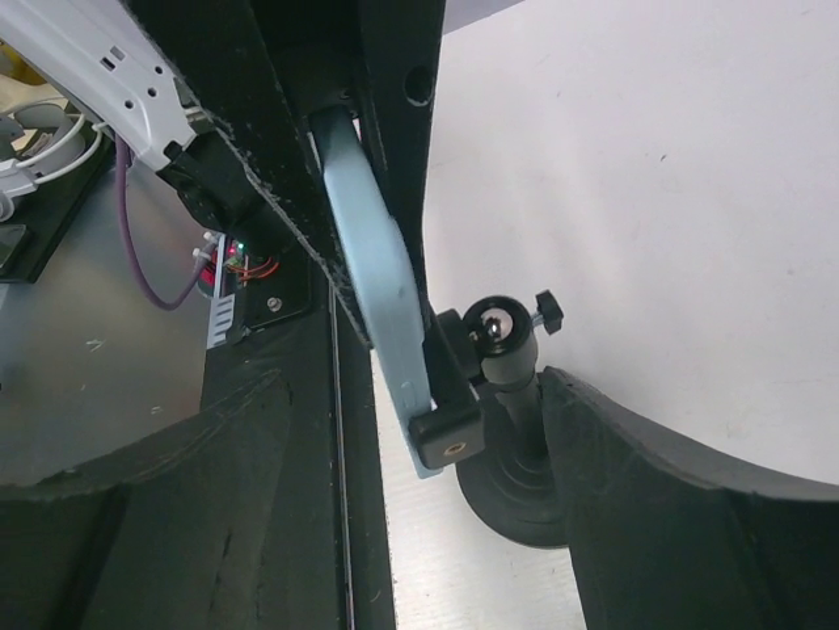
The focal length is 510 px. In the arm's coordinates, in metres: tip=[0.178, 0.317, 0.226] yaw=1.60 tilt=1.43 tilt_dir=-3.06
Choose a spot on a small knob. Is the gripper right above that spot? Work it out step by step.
Small knob: pixel (548, 313)
Going straight down, the gripper lands at: (416, 382)
Error right in the picture ≈ 0.036 m
Error up in the picture ≈ 0.048 m
Picture right, in the arm's axes = (cos(yaw), sin(yaw)) = (cos(1.60), sin(1.60)) = (-0.029, 1.000)
Picture up, in the arm's axes = (-sin(yaw), cos(yaw)) = (-1.000, -0.029)
Move = error right × picture right + error up × picture up = 0.036 × (-0.029, 1.000) + 0.048 × (-1.000, -0.029) = (-0.049, 0.035) m
New position = tip + move = (0.178, 0.317) + (-0.049, 0.035) = (0.129, 0.352) m
Distance to move = √((-0.049)² + 0.035²) = 0.060 m
Lined up (within 0.02 m)? 0.060 ≥ 0.02, so no
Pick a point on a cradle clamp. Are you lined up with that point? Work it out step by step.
Cradle clamp: pixel (446, 441)
Going straight down, the gripper lands at: (416, 382)
Error right in the picture ≈ 0.001 m
Error up in the picture ≈ -0.010 m
Picture right, in the arm's axes = (cos(yaw), sin(yaw)) = (cos(1.60), sin(1.60)) = (-0.029, 1.000)
Picture up, in the arm's axes = (-sin(yaw), cos(yaw)) = (-1.000, -0.029)
Move = error right × picture right + error up × picture up = 0.001 × (-0.029, 1.000) + (-0.010) × (-1.000, -0.029) = (0.010, 0.001) m
New position = tip + move = (0.178, 0.317) + (0.010, 0.001) = (0.188, 0.318) m
Distance to move = √(0.010² + 0.001²) = 0.010 m
Lined up (within 0.02 m)? 0.010 < 0.02, so yes
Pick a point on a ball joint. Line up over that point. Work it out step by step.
Ball joint: pixel (500, 324)
Going straight down, the gripper lands at: (416, 382)
Error right in the picture ≈ 0.018 m
Error up in the picture ≈ 0.039 m
Picture right, in the arm's axes = (cos(yaw), sin(yaw)) = (cos(1.60), sin(1.60)) = (-0.029, 1.000)
Picture up, in the arm's axes = (-sin(yaw), cos(yaw)) = (-1.000, -0.029)
Move = error right × picture right + error up × picture up = 0.018 × (-0.029, 1.000) + 0.039 × (-1.000, -0.029) = (-0.040, 0.017) m
New position = tip + move = (0.178, 0.317) + (-0.040, 0.017) = (0.138, 0.334) m
Distance to move = √((-0.040)² + 0.017²) = 0.043 m
Lined up already (within 0.02 m)? 0.043 ≥ 0.02, so no
